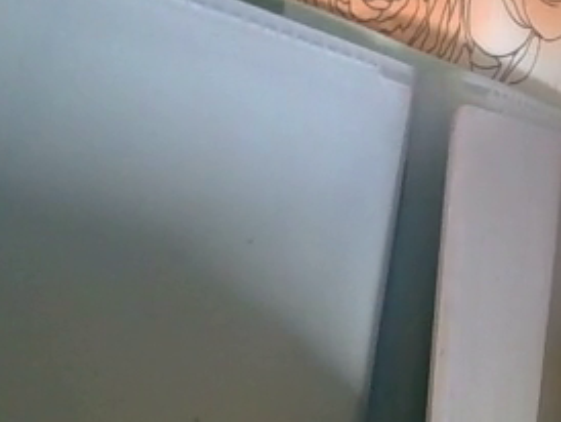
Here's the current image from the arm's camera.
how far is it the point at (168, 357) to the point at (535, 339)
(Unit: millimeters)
67 millimeters
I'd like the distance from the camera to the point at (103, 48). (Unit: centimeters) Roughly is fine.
7 centimeters
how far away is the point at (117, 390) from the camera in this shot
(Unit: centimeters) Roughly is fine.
7 centimeters
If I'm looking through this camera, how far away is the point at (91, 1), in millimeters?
70 millimeters
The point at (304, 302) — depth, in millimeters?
88 millimeters
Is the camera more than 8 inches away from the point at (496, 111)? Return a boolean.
False
